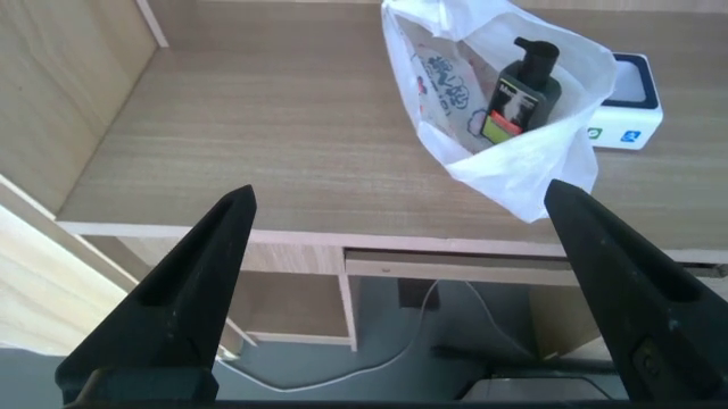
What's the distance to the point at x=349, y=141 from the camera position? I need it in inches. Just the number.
18.3
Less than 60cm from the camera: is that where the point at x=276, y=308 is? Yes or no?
No.
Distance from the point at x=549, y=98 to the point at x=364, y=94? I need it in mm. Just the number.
235
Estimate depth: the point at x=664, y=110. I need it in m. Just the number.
0.498
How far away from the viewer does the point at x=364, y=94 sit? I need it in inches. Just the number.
20.3
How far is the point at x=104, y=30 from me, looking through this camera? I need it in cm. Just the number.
46.4
